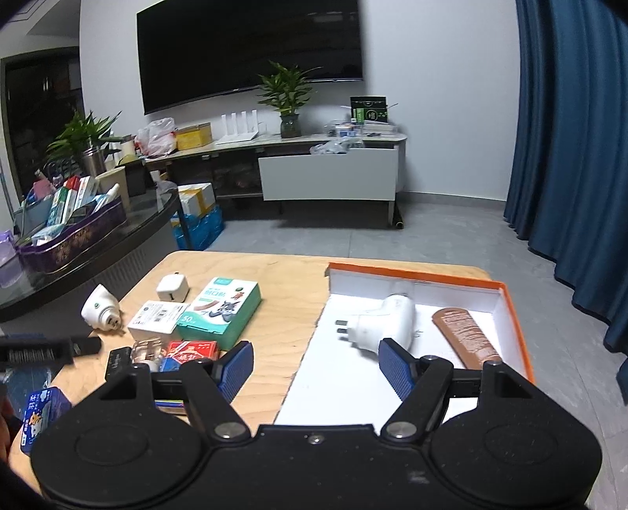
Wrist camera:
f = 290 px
- spatial distance the white plug near <100, 312> to the counter near <283, 275>: 28.3 centimeters.
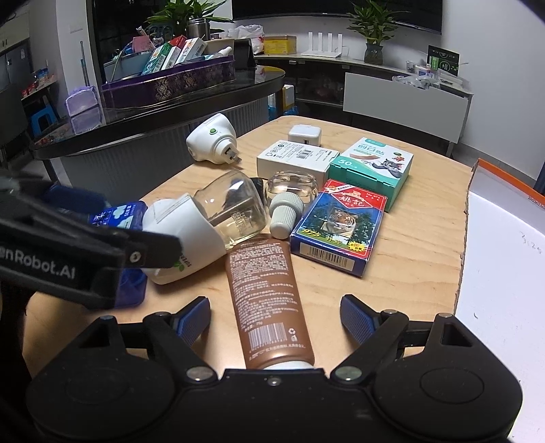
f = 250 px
- spatial distance the brown tube near <268, 300> to the purple tray near <170, 81>: 41.1 centimeters.
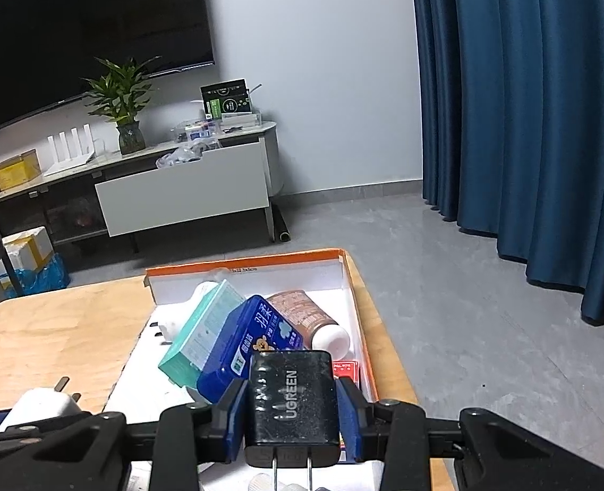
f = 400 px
- spatial distance the spot at <222, 167> to the black charger near <291, 401>: 128.0 centimeters.
